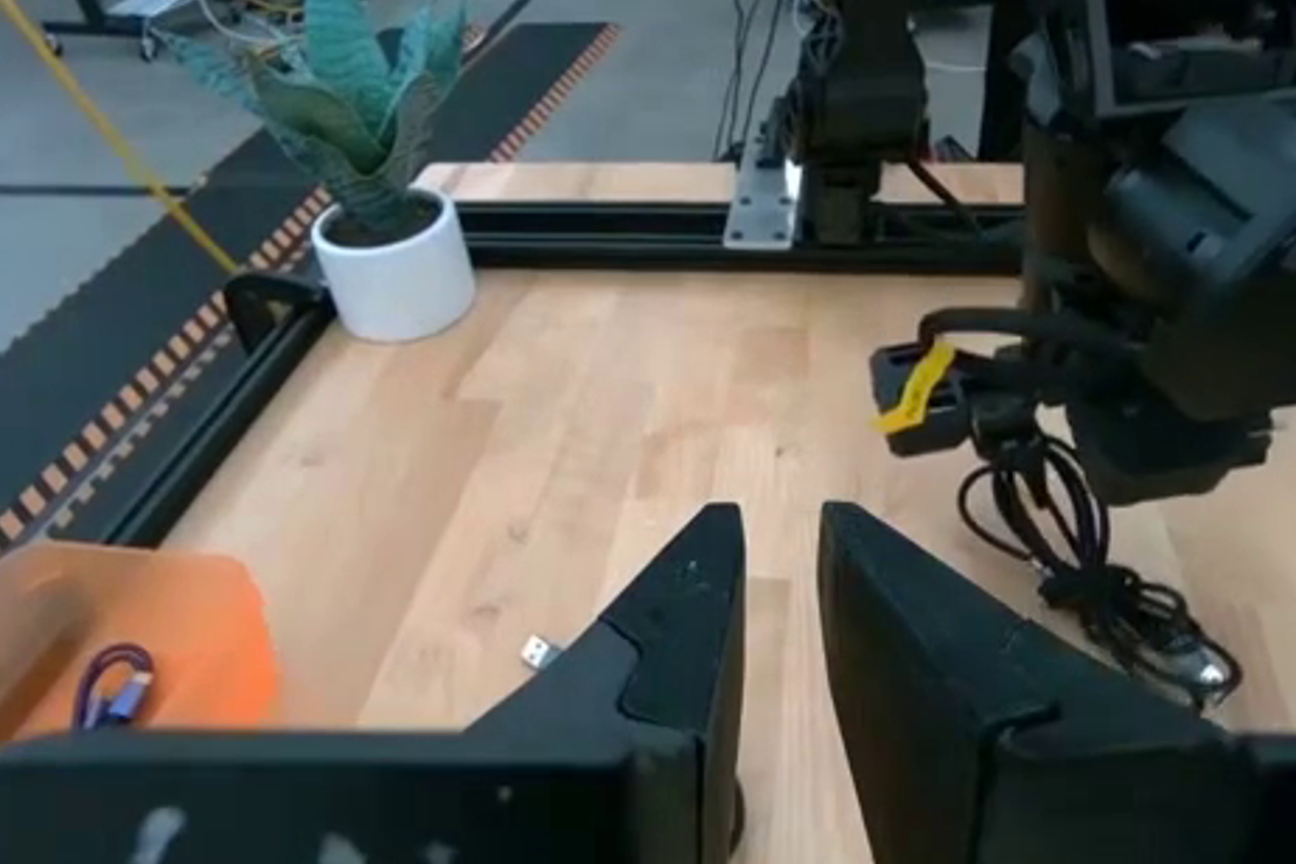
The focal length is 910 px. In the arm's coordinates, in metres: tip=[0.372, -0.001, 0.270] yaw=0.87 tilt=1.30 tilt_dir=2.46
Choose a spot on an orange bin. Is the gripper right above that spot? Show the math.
Orange bin: at (71, 598)
Where the gripper would land: below the image
Offset right in the image ~ -0.323 m
Offset up in the image ~ 0.215 m
Image right, in the arm's axes = (cos(yaw), sin(yaw)) = (cos(0.87), sin(0.87)) = (0.645, 0.764)
Image up, in the arm's axes = (-sin(yaw), cos(yaw)) = (-0.764, 0.645)
Move = offset right * image right + offset up * image up = -0.323 * (0.645, 0.764) + 0.215 * (-0.764, 0.645) = (-0.373, -0.108) m
Goal = tip + move = (0.372, -0.001) + (-0.373, -0.108) = (-0.001, -0.109) m
Distance to move = sqrt((-0.373)**2 + (-0.108)**2) = 0.388 m
Lined up (within 0.02 m)? 0.388 >= 0.02, so no
